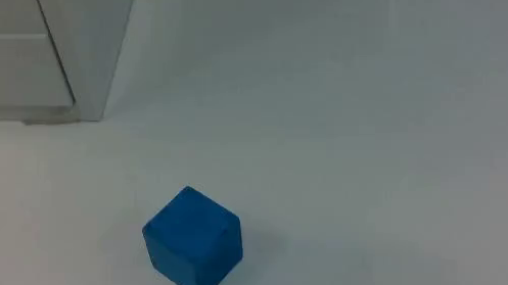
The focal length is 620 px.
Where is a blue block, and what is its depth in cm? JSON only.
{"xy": [193, 238], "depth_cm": 42.7}
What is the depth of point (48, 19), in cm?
49.9
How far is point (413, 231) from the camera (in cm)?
48.6
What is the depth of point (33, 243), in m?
0.50
